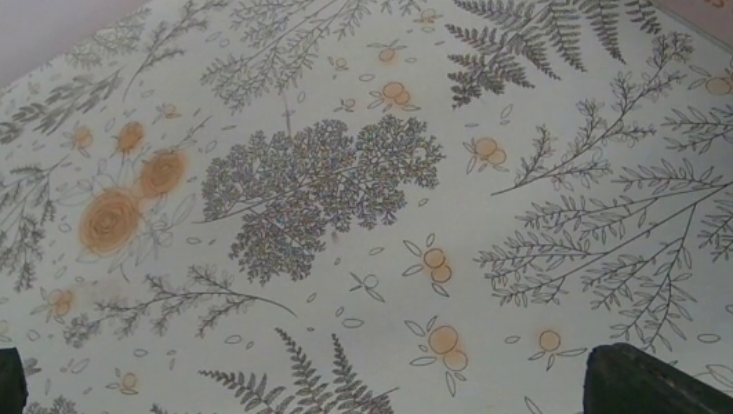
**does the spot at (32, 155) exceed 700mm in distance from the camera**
nope

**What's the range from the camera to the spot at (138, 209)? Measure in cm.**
33cm or so.

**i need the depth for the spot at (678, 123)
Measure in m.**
Maybe 0.28m.

